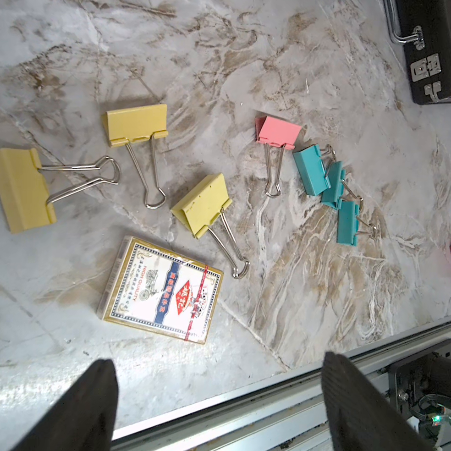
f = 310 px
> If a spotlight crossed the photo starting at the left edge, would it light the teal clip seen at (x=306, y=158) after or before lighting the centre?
after
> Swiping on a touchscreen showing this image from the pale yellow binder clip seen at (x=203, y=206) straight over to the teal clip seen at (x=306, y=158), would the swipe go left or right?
right
